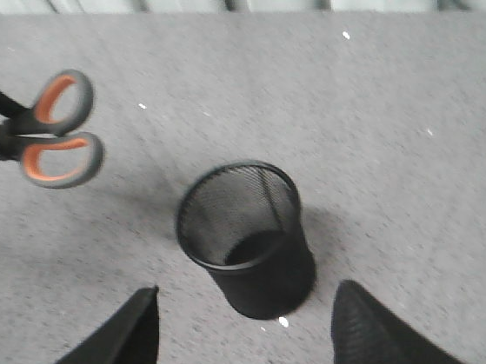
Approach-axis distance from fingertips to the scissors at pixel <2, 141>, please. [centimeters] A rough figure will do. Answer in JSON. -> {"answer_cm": 20}
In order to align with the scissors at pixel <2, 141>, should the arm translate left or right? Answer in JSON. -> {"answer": "left"}
